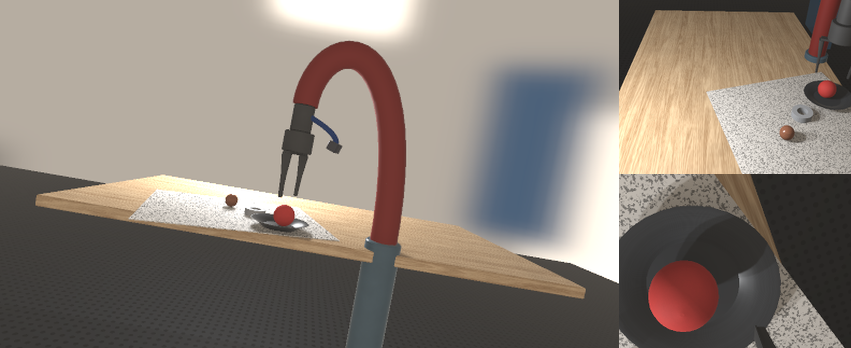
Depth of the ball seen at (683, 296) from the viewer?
17.8 cm.
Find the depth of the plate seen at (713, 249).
22.5 cm.
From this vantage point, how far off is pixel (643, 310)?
23.2 cm.
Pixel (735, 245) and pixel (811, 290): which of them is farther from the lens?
Pixel (811, 290).
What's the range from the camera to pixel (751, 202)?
22.1 cm.
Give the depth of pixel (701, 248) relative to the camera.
22.3 cm.
